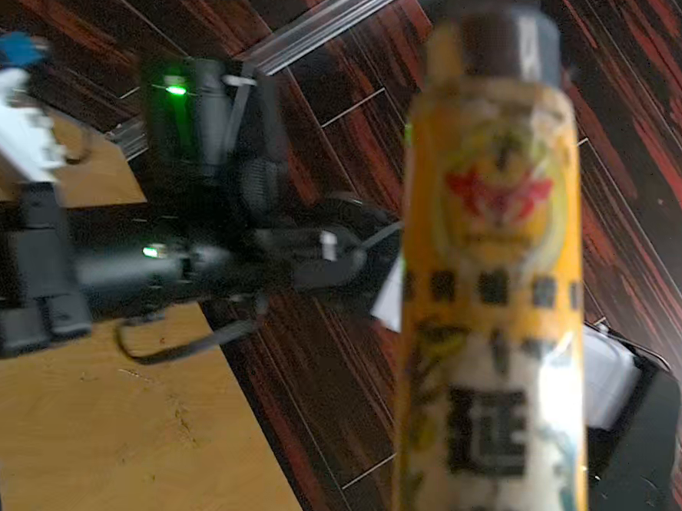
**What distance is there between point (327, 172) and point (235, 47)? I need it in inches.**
The distance is about 8.5 in.

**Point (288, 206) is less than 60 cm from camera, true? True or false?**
True.

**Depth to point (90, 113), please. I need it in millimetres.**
It's 817 mm away.

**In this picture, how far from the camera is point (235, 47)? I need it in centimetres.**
It's 83.9 cm away.

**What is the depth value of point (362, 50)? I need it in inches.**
Approximately 32.8 in.

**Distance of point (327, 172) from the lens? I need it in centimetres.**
81.4 cm from the camera.

